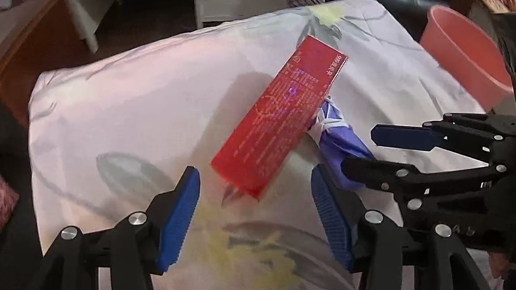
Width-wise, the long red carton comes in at 0.042 m.
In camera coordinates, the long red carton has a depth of 0.177 m.
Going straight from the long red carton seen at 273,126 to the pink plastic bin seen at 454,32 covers 0.513 m.
